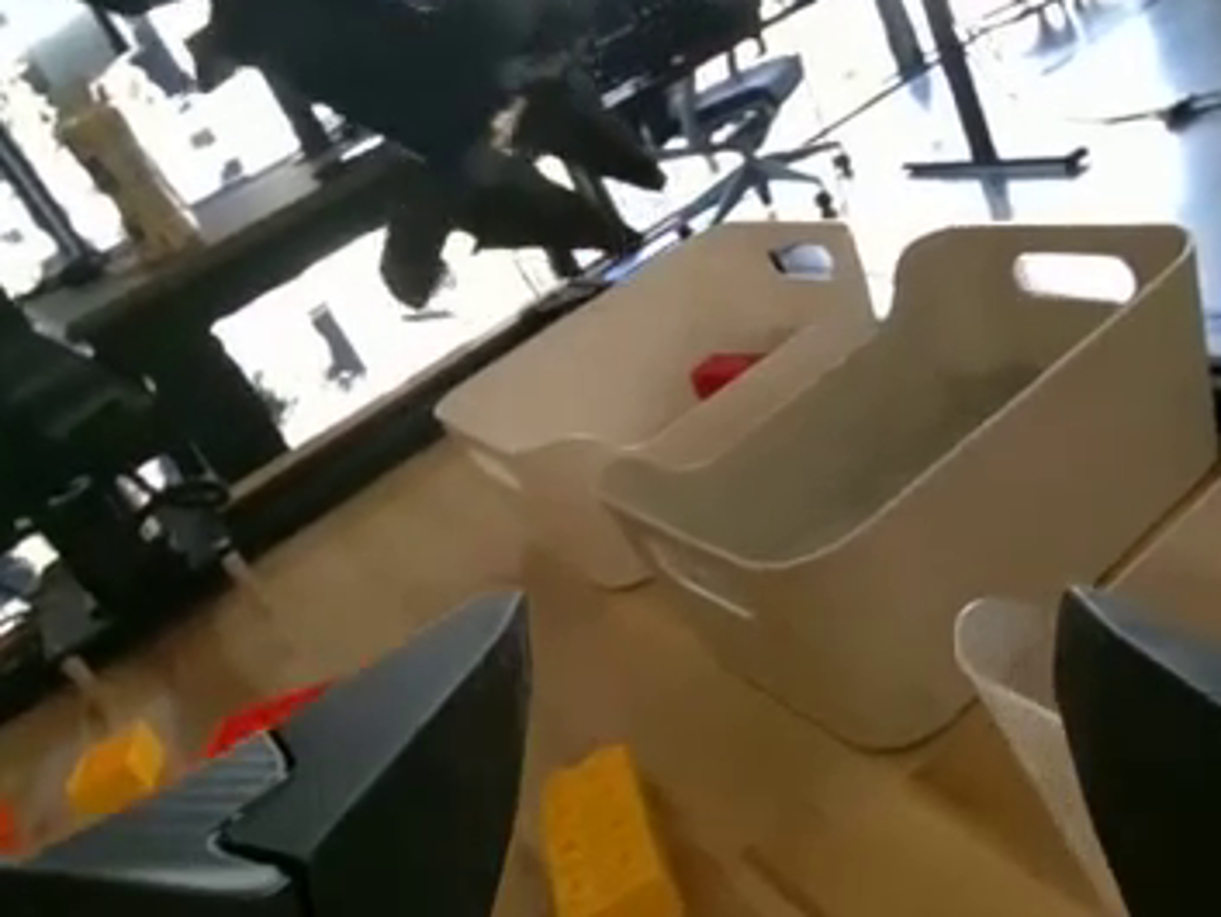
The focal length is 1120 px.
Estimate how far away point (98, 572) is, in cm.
67.8
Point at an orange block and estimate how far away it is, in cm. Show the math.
Location: (620, 904)
Endpoints: (547, 874), (655, 836)
Span in the image = √((655 − 547)² + (874 − 836)²) = 114 px
Real span ≈ 3.5 cm
Depth = focal length × real span / span in the image = 1120 × 3.5 / 114 = 34.4 cm
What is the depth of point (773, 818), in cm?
34.1
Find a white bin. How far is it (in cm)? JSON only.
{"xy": [582, 403], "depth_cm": 59.5}
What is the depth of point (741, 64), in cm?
349.1
